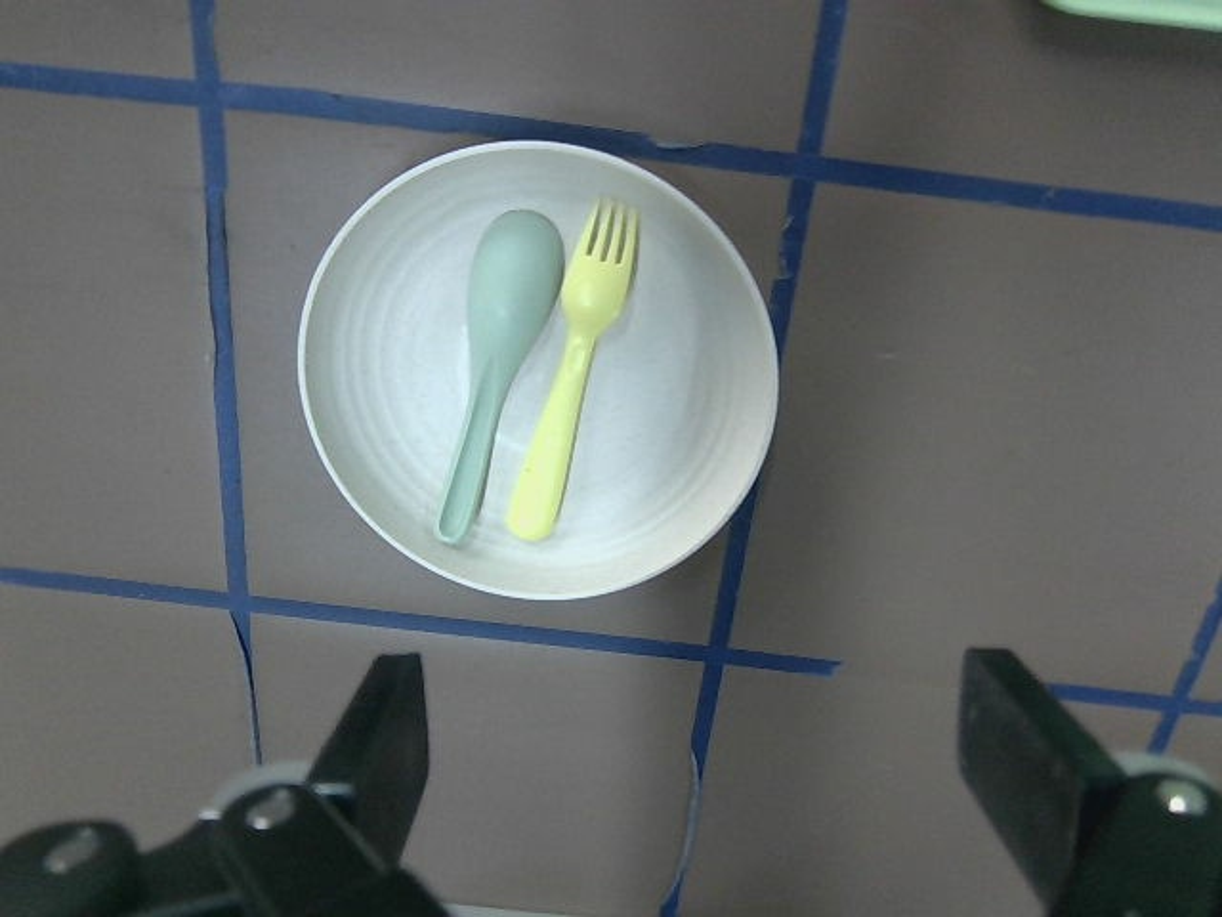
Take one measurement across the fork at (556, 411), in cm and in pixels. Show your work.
Real span ≈ 15.5 cm
Edge pixels: (518, 535), (621, 203)
Span in pixels = √((621 - 518)² + (535 - 203)²) = 348 px
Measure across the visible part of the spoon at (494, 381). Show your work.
Real span ≈ 14.8 cm
Edge pixels: (463, 538), (529, 211)
Span in pixels = √((529 - 463)² + (538 - 211)²) = 334 px
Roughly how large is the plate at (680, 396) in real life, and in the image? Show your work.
Real span ≈ 19.7 cm
Edge pixels: (298, 370), (776, 370)
Span in pixels = 776 - 298 = 478 px
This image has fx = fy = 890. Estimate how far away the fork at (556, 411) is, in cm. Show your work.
Distance from the camera = focal length × real span / span in pixels = 890 × 15.5 / 348 = 39.6 cm
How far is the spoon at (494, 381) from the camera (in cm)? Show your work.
Distance from the camera = focal length × real span / span in pixels = 890 × 14.8 / 334 = 39.4 cm
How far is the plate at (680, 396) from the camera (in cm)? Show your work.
Distance from the camera = focal length × real span / span in pixels = 890 × 19.7 / 478 = 36.7 cm
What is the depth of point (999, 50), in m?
0.343
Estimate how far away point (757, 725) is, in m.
0.467
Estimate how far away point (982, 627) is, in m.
0.442
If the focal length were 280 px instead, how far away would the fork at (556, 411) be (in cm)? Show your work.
Distance from the camera = focal length × real span / span in pixels = 280 × 15.5 / 348 = 12.5 cm
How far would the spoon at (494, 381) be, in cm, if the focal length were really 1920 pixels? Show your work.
Distance from the camera = focal length × real span / span in pixels = 1920 × 14.8 / 334 = 85.1 cm
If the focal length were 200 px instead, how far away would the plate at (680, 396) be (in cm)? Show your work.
Distance from the camera = focal length × real span / span in pixels = 200 × 19.7 / 478 = 8.2 cm
